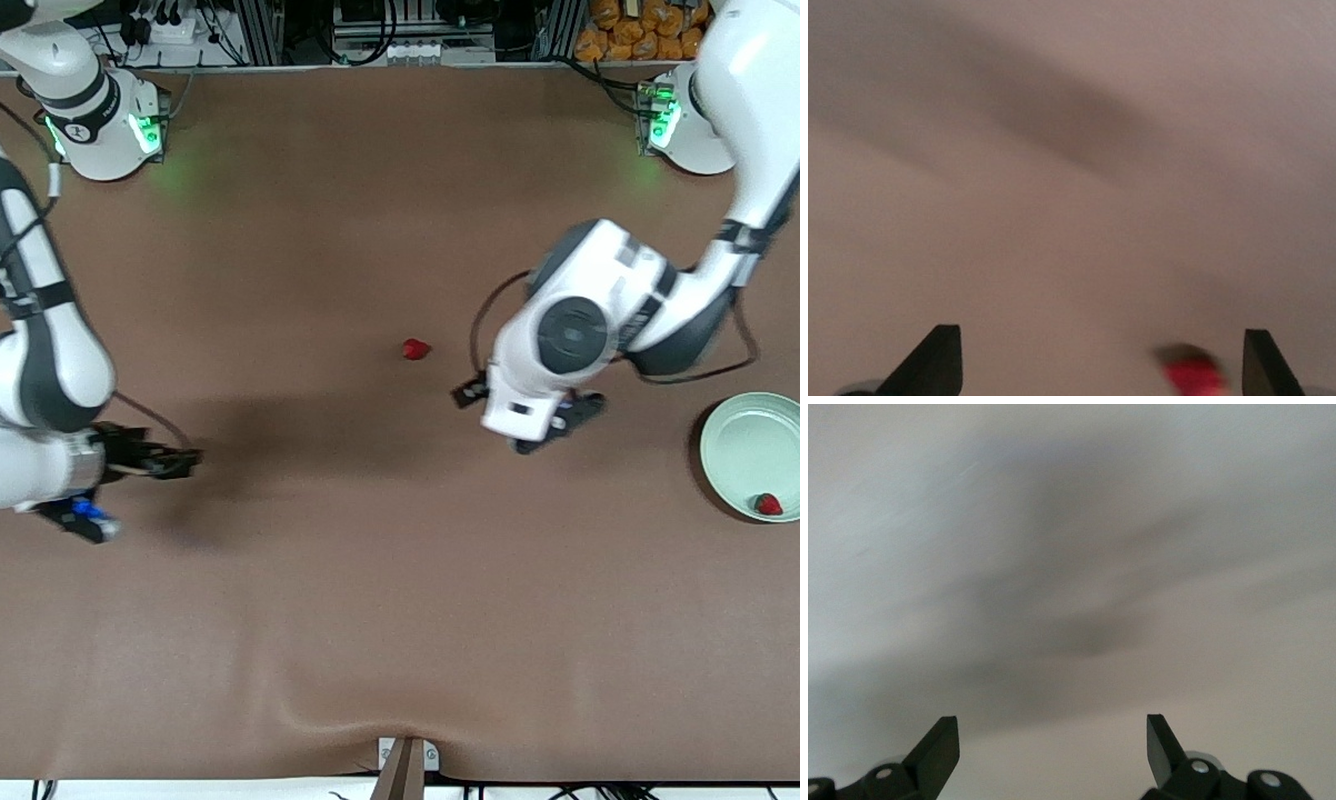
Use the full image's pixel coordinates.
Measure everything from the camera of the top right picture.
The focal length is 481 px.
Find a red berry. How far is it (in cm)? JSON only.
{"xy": [1193, 381], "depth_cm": 30.1}
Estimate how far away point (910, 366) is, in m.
0.12
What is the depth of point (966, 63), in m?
0.24
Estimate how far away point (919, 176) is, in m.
0.27
